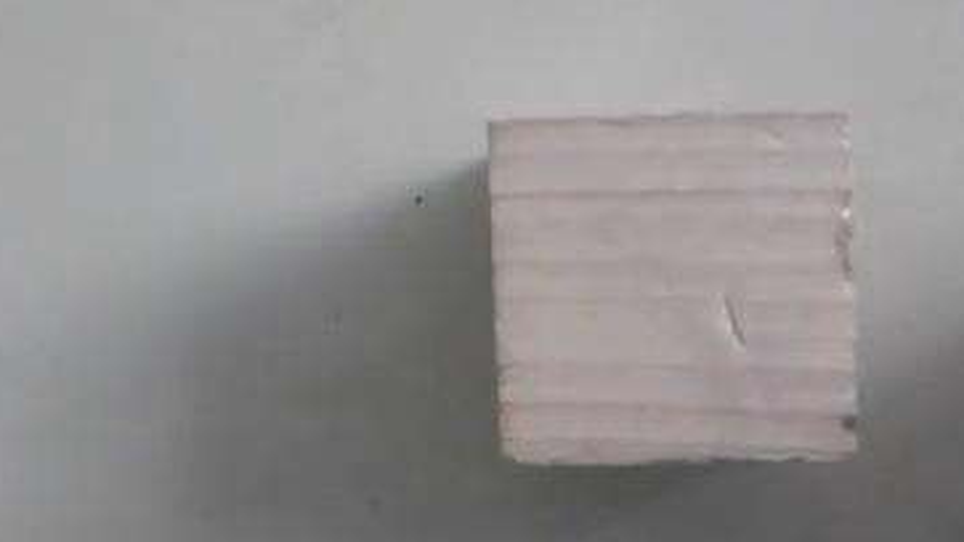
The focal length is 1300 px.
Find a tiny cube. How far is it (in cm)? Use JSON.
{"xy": [670, 251], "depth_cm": 18.1}
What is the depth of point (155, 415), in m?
0.237
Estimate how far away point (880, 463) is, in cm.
23.0
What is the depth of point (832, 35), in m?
0.225
